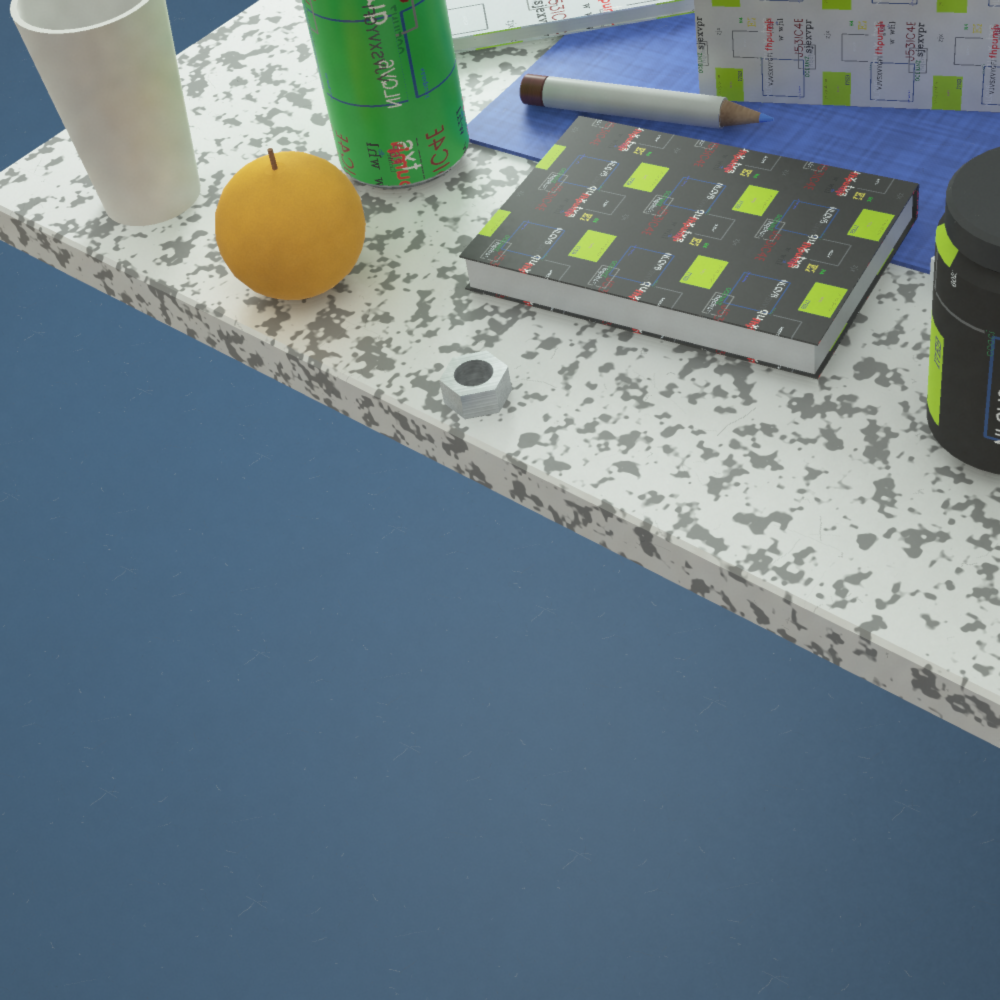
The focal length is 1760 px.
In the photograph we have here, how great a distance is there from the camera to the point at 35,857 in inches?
56.23

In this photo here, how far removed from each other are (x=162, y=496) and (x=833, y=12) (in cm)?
103.1

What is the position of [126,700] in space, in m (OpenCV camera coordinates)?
(-0.325, 0.174, 1.533)

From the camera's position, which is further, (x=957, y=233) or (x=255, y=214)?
(x=255, y=214)

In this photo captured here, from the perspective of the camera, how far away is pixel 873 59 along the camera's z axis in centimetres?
83.9

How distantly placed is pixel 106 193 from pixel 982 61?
0.424m

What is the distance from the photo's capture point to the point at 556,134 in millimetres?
879

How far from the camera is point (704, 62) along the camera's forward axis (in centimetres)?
86.6

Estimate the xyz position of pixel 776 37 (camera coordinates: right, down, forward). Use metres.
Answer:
(0.133, -0.222, 0.845)

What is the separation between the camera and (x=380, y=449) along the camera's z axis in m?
1.715

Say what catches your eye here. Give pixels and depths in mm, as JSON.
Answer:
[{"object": "nut", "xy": [473, 374], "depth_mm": 754}, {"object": "marker", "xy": [636, 102], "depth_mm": 868}]

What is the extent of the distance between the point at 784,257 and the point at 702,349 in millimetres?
54

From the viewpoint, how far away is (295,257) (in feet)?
2.545

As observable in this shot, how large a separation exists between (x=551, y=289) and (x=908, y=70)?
215mm

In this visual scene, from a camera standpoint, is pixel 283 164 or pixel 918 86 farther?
pixel 918 86

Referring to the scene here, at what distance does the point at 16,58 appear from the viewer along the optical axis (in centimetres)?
234.9

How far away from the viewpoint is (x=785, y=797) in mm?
1374

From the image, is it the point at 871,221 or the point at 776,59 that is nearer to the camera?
the point at 871,221
